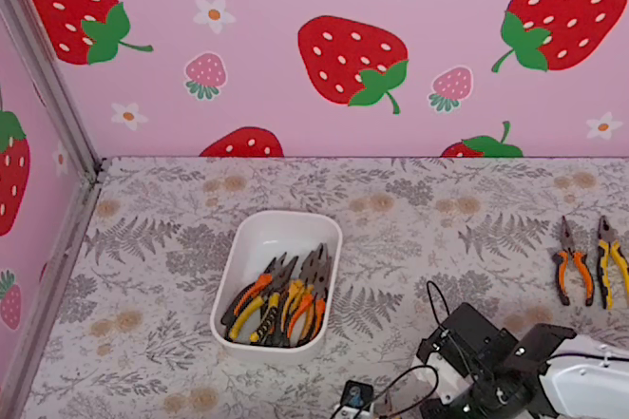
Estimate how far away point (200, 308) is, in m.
1.046
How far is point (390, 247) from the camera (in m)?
1.117
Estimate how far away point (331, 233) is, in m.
1.061
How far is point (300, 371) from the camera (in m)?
0.974
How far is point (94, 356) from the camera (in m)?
0.990
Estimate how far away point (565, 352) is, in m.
0.636
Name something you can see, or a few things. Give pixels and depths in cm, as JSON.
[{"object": "orange black long-nose pliers", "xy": [569, 252], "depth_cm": 109.4}, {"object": "white plastic storage box", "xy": [258, 238], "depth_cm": 107.9}, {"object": "orange handled pliers small", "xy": [314, 300], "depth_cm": 101.0}]
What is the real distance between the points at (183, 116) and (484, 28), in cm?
52.5
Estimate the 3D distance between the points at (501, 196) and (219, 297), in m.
0.505
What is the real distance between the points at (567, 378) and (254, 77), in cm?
75.4
